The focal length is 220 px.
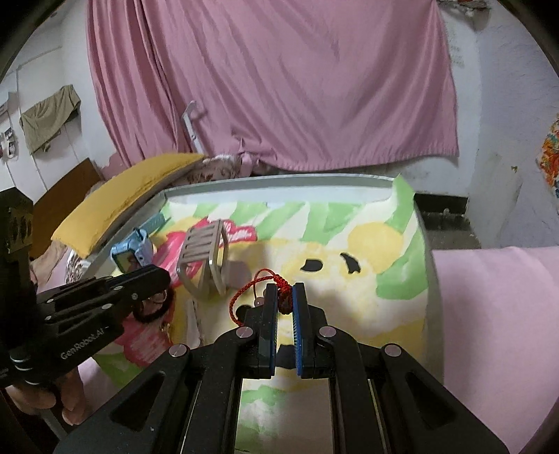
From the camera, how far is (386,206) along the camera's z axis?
203mm

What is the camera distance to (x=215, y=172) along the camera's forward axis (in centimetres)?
86.8

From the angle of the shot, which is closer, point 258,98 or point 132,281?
point 132,281

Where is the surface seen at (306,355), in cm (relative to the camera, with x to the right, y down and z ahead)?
(0.9, 4.4, 7.0)

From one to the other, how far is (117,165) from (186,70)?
1.383 m

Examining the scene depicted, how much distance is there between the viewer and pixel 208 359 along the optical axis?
6.6 centimetres

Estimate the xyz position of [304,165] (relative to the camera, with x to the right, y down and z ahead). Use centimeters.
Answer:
(13.7, -41.4, 121.5)

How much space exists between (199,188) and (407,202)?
0.269 meters

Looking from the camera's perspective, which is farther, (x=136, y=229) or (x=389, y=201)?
(x=136, y=229)

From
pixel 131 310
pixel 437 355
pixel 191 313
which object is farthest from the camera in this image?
pixel 191 313

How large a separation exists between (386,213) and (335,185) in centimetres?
6.5

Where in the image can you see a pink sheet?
[496,307]

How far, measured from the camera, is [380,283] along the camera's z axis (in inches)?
5.75

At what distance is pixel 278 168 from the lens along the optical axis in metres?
1.301

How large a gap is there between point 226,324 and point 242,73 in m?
1.241

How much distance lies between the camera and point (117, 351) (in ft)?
0.398

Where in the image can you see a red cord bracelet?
(283, 286)

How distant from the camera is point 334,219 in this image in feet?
0.711

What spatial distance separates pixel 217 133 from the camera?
1214mm
